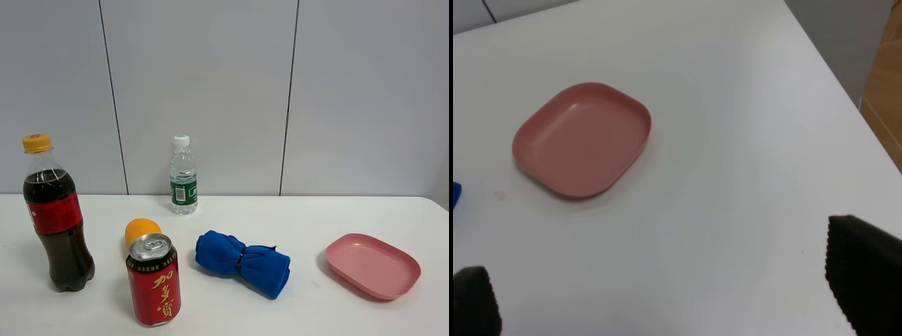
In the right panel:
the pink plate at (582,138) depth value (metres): 0.47
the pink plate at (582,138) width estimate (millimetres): 142
